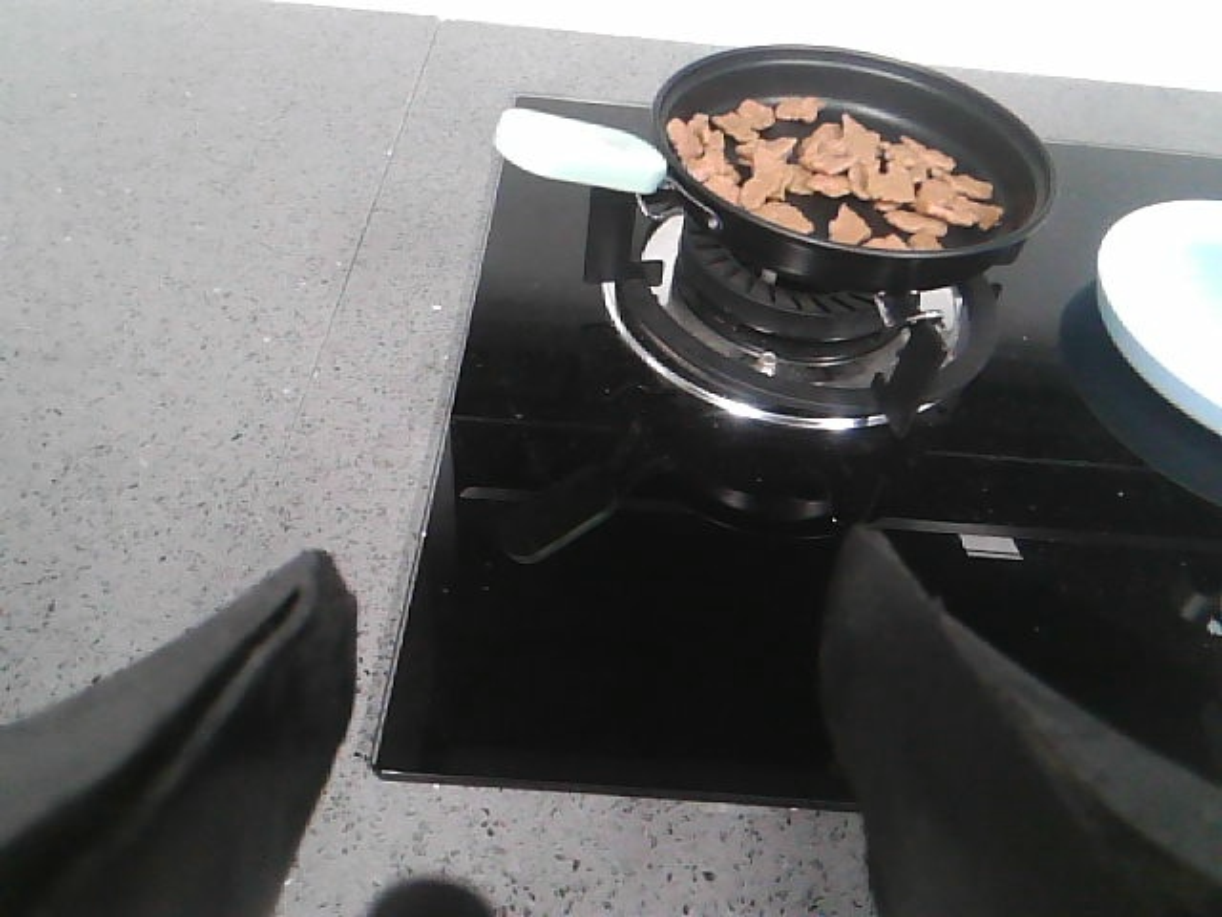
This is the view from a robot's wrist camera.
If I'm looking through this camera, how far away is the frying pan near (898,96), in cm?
Estimated at 43.6 cm.
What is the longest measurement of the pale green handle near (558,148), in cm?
Looks like 6.1 cm.
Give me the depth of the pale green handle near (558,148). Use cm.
30.5 cm, roughly.
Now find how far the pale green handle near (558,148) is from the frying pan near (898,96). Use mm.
The distance is about 208 mm.
